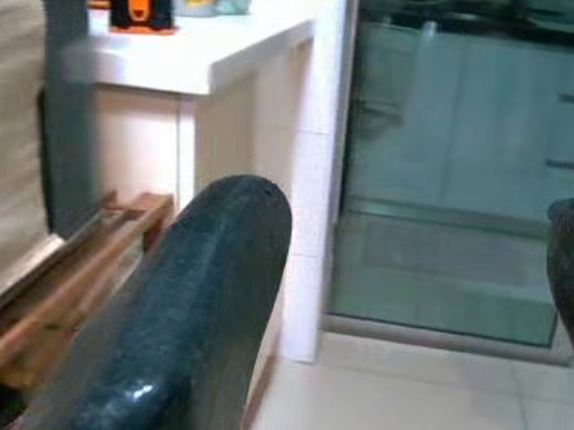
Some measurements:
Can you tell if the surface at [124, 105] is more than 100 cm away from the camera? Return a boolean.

false

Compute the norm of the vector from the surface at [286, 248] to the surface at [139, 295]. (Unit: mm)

roughly 41 mm

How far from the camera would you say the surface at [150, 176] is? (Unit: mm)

roughly 756 mm

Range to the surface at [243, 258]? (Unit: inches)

roughly 3.1 in

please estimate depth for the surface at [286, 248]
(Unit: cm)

roughly 10.7 cm

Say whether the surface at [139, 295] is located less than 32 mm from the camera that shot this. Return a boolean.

false

